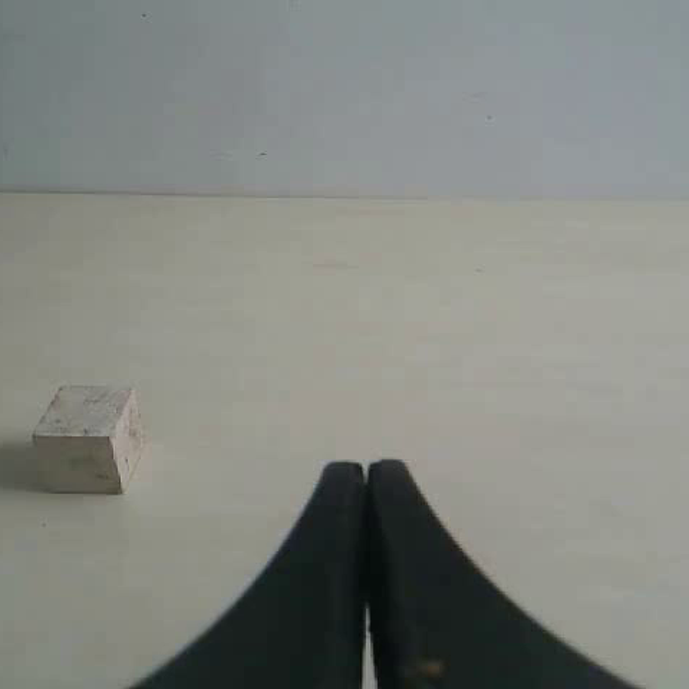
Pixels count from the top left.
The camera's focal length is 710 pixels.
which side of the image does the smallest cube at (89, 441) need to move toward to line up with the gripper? right
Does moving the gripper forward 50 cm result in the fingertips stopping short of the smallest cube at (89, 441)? No.
